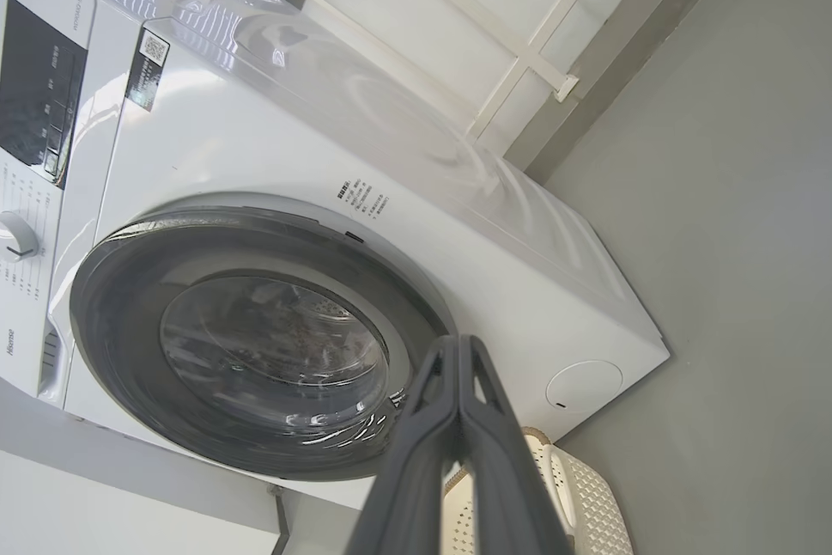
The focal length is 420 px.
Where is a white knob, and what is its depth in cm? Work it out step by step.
Position in the image: (8, 232)
Edges: (0, 214), (18, 260)
Apparent size = sqrt((18 - 0)**2 + (260 - 214)**2) = 49 px
Physical size ~ 4.5 cm
Depth = focal length * physical size / apparent size = 420 * 4.5 / 49 = 38.6 cm
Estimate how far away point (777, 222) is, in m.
0.521
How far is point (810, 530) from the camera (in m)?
0.352
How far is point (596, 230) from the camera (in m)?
0.845
